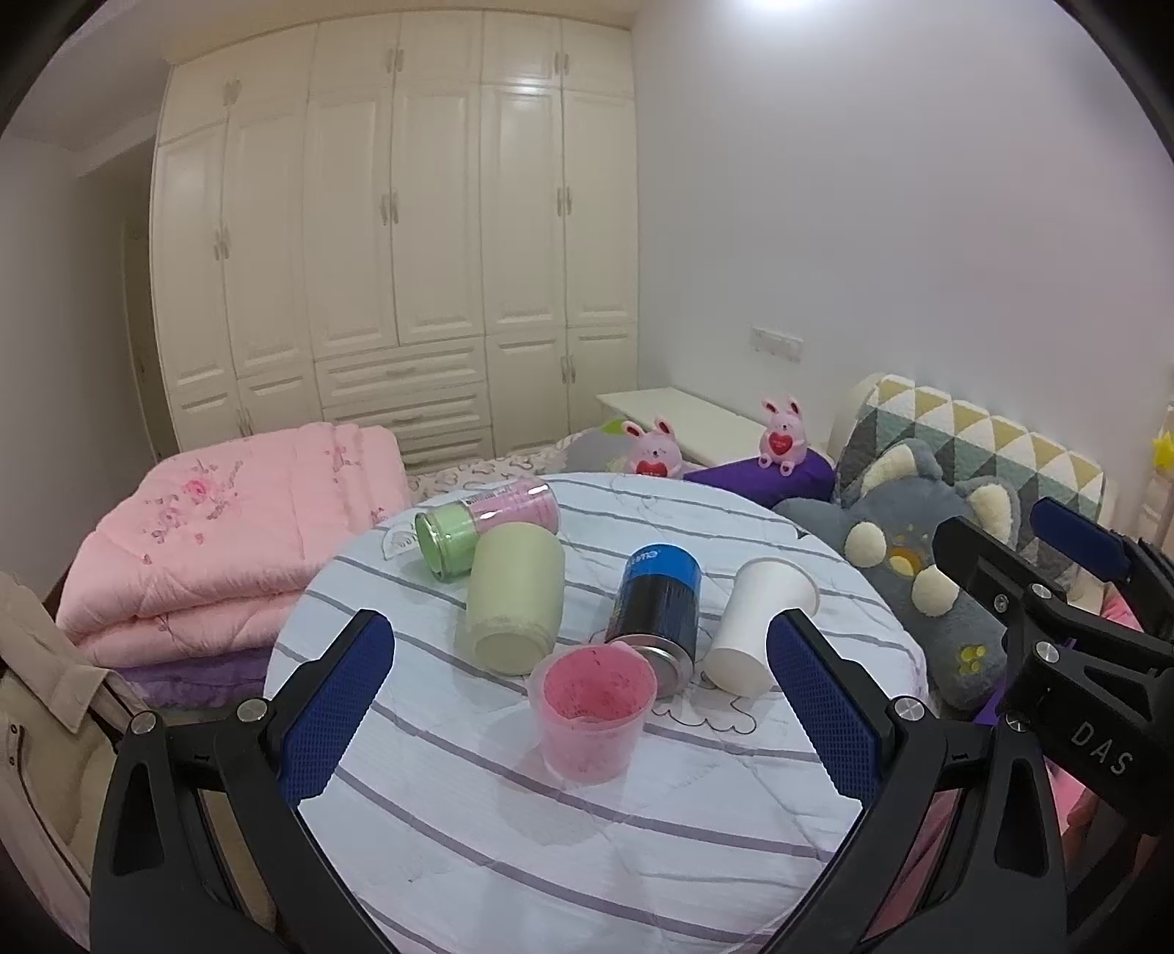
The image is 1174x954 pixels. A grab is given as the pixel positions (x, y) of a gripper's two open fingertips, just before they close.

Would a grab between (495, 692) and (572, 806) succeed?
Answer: No

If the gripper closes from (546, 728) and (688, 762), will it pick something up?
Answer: No

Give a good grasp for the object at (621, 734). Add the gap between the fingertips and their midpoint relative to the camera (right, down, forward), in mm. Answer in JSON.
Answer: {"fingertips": [[514, 712], [670, 713]], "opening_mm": 89, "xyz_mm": [9, 130, 232]}

